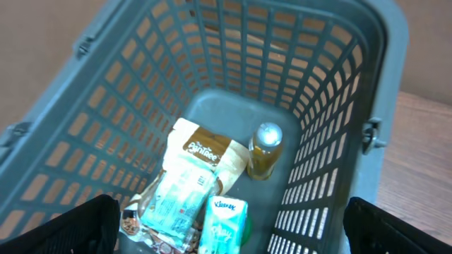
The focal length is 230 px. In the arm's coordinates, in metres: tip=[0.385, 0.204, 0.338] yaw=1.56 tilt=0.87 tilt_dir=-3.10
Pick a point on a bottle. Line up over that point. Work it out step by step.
Bottle: pixel (265, 141)
Where the gripper would land: (236, 221)
Error right in the picture ≈ 0.037 m
Error up in the picture ≈ 0.085 m
Picture right, in the arm's axes = (cos(yaw), sin(yaw)) = (cos(1.56), sin(1.56)) = (0.011, 1.000)
Picture up, in the arm's axes = (-sin(yaw), cos(yaw)) = (-1.000, 0.011)
Move = error right × picture right + error up × picture up = 0.037 × (0.011, 1.000) + 0.085 × (-1.000, 0.011) = (-0.085, 0.038) m
Goal = tip + move = (0.385, 0.204) + (-0.085, 0.038) = (0.300, 0.242) m
Length of the move = √((-0.085)² + 0.038²) = 0.093 m
Lined up before the move (within 0.02 m)? 0.093 ≥ 0.02, so no
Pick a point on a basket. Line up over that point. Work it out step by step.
Basket: pixel (231, 64)
Where the gripper would land: (236, 221)
Error right in the picture ≈ -0.007 m
Error up in the picture ≈ 0.252 m
Picture right, in the arm's axes = (cos(yaw), sin(yaw)) = (cos(1.56), sin(1.56)) = (0.011, 1.000)
Picture up, in the arm's axes = (-sin(yaw), cos(yaw)) = (-1.000, 0.011)
Move = error right × picture right + error up × picture up = -0.007 × (0.011, 1.000) + 0.252 × (-1.000, 0.011) = (-0.252, -0.004) m
Goal = tip + move = (0.385, 0.204) + (-0.252, -0.004) = (0.133, 0.200) m
Length of the move = √((-0.252)² + (-0.004)²) = 0.252 m
Lined up before the move (within 0.02 m)? 0.252 ≥ 0.02, so no
